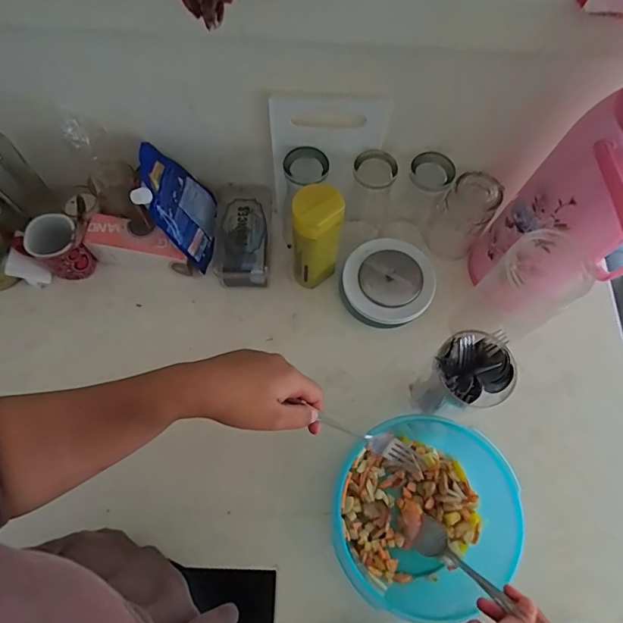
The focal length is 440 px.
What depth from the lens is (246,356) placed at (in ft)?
1.33

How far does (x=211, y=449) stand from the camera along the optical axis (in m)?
0.58

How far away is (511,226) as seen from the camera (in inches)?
21.95

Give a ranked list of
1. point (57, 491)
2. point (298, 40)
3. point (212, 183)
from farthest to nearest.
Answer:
1. point (212, 183)
2. point (298, 40)
3. point (57, 491)

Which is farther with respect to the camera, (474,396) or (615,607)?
(615,607)

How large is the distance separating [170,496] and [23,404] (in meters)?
0.26

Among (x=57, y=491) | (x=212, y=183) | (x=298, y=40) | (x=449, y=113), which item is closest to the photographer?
(x=57, y=491)

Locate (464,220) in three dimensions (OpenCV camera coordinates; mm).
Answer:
(223, -133, 643)

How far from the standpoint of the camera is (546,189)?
0.48 meters

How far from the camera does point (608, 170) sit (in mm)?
402

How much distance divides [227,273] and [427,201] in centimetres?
29.0

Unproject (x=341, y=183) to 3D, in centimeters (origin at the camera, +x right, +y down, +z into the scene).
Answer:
(4.2, -18.0, 62.2)

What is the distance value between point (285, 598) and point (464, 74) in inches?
24.94

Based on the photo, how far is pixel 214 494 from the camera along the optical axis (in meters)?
0.57

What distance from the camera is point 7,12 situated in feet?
1.32

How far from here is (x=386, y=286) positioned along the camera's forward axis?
2.079 feet

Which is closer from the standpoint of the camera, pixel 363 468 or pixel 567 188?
pixel 567 188

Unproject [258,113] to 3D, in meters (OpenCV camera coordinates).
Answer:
(-0.062, -0.234, 0.520)

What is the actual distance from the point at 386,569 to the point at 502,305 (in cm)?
37.2

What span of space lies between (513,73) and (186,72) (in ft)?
1.17

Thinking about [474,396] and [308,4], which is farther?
[474,396]

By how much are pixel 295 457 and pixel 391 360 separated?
0.620ft

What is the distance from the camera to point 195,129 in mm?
550
